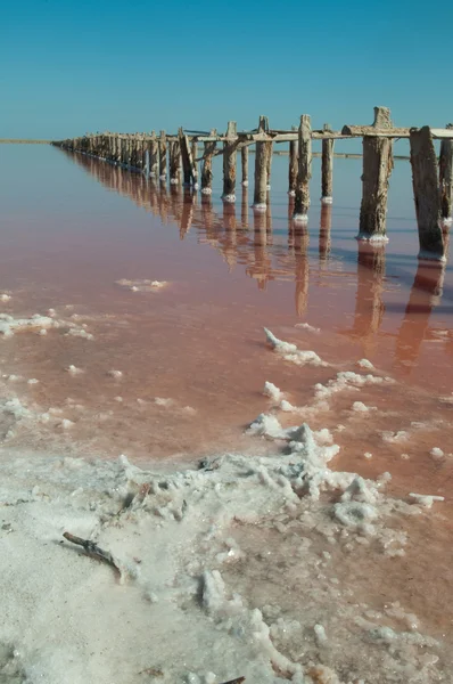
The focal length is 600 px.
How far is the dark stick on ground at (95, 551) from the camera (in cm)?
202.7
